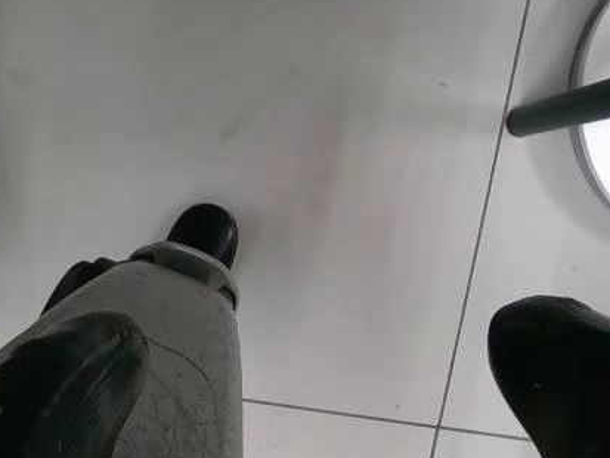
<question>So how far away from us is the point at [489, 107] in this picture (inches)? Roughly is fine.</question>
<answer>Approximately 23 inches.</answer>
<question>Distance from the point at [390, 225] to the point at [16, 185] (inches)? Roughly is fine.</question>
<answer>14 inches or so.</answer>
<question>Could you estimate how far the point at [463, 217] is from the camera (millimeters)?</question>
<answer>Roughly 600 millimeters.</answer>
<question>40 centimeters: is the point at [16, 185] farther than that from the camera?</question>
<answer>yes</answer>
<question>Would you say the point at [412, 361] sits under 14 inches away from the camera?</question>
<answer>no</answer>
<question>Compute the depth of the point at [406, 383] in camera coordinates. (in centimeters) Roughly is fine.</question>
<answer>I'd estimate 61 centimeters.</answer>
